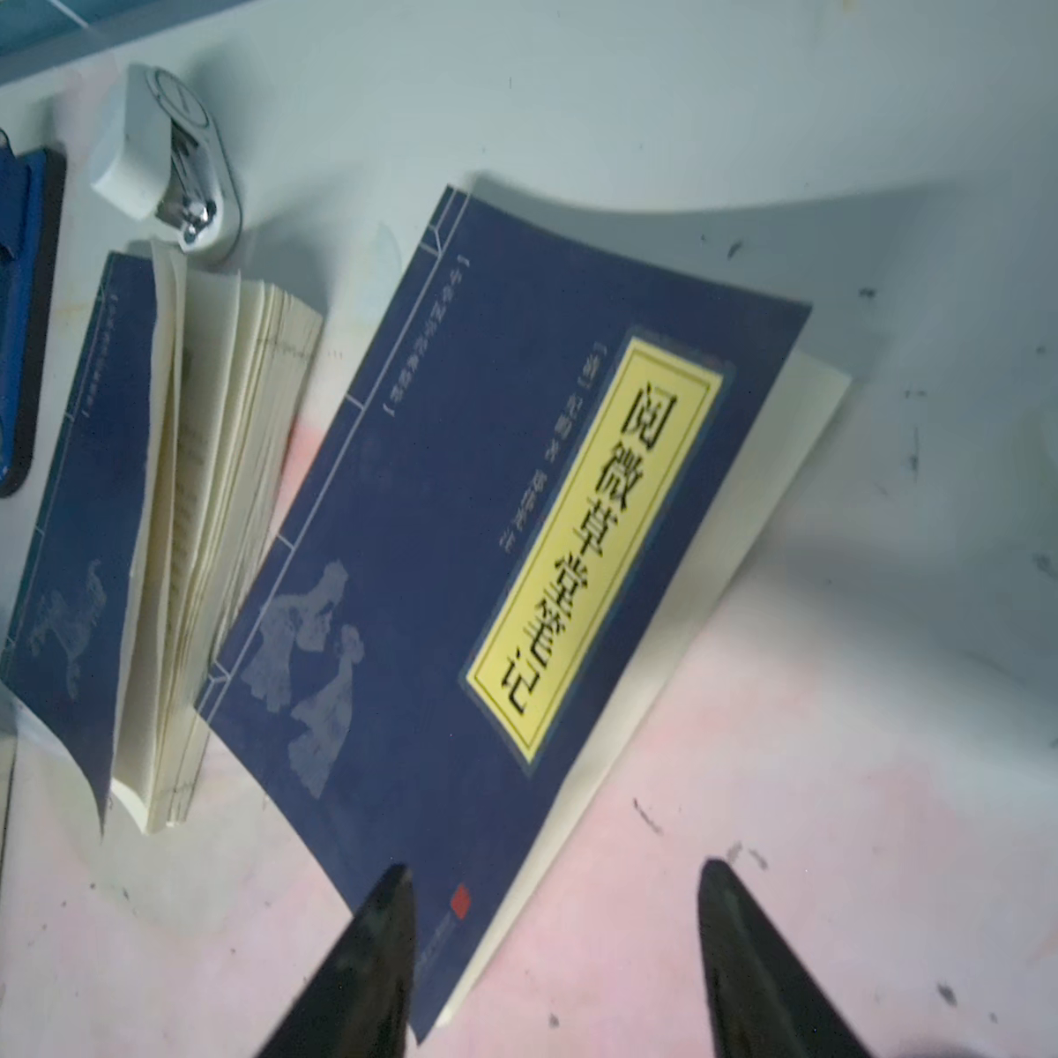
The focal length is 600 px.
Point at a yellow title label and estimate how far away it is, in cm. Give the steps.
Pixel: (659, 398)
Opposite edges: (498, 720), (680, 356)
Size in the image = sqrt((680 - 498)^2 + (720 - 356)^2) = 407 px
Real size: about 9.6 cm
Distance from the camera = focal length * real size / size in the image = 600 * 9.6 / 407 = 14.2 cm
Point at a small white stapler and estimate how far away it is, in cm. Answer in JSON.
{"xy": [159, 170], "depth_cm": 20.8}
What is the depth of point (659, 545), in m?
0.134
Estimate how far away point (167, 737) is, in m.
0.209
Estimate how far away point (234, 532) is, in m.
0.207
